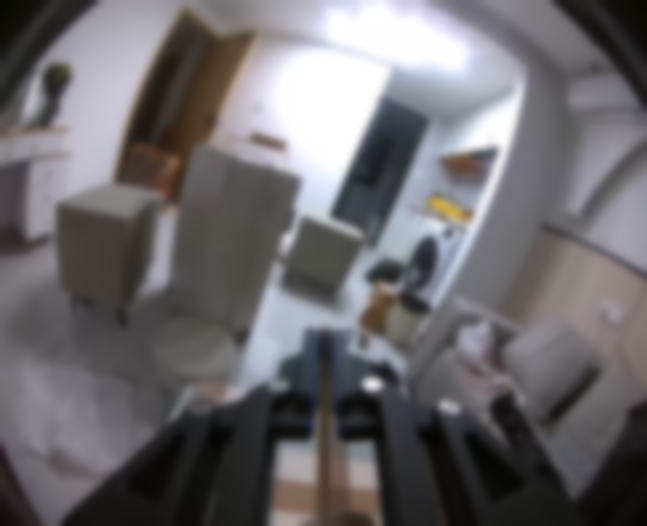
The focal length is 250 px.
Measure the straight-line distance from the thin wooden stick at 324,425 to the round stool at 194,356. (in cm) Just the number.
67.1

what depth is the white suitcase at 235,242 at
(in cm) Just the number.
76.1

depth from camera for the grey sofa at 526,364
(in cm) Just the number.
75.5

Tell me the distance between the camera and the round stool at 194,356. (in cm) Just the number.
64.1

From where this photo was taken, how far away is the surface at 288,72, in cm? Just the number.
203.4

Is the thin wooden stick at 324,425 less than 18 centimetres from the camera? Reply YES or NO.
YES

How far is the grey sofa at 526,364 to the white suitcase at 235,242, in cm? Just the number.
125.5

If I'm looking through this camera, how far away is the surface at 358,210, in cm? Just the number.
352.2

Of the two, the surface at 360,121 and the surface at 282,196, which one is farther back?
surface at 360,121

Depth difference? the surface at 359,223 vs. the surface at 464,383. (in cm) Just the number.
287.5

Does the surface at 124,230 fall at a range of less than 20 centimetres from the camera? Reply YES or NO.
NO

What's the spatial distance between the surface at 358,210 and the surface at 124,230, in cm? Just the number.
324.5

